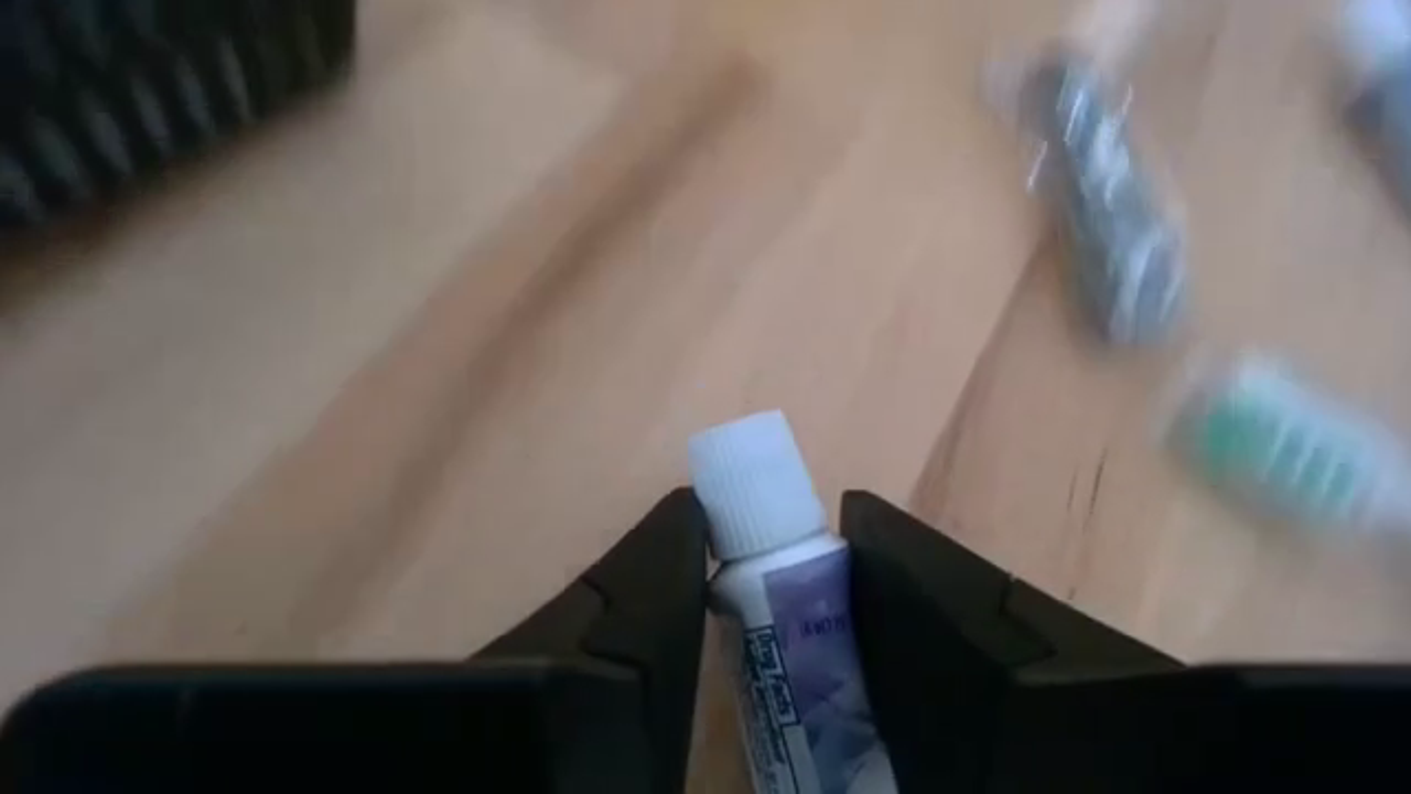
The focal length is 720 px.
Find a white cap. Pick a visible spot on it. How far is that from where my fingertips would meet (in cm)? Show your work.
Where the fingertips would meet: at (777, 528), depth ≈ 11.0 cm
White cap: at (752, 481), depth ≈ 9.7 cm
Forward = object depth - fingertip depth = 9.7 - 11.0 = -1.3 cm
Right of the fingertips ≈ -0.5 cm
Down from the fingertips ≈ -0.8 cm
Straight-line distance = sqrt(forward^2 + right^2 + down^2) = sqrt((-1.3)^2 + (-0.5)^2 + (-0.8)^2) = 1.6 cm
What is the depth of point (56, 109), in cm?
10.4
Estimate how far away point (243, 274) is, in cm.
12.5
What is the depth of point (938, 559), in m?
0.080
